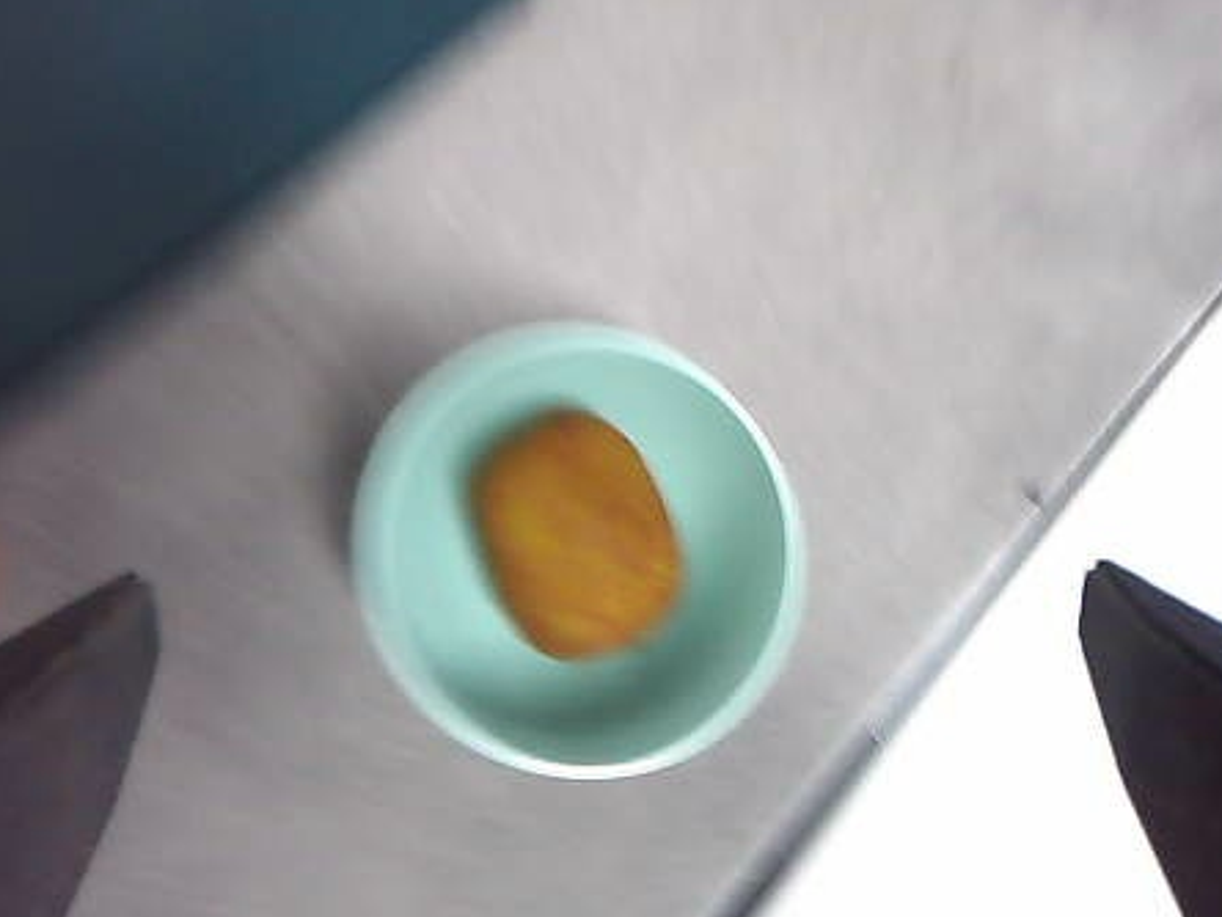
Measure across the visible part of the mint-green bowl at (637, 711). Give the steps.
True size: about 12.6 cm
Opposite edges: (577, 326), (577, 777)
Apparent size = 777 - 326 = 451 px
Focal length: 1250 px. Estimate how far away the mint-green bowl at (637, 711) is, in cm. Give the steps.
Depth = focal length * true size / apparent size = 1250 * 12.6 / 451 = 34.9 cm
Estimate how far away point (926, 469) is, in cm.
42.7
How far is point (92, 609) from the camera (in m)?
0.112
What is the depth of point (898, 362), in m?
0.440
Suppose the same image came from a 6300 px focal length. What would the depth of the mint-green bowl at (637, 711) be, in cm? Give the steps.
Depth = focal length * true size / apparent size = 6300 * 12.6 / 451 = 176.0 cm
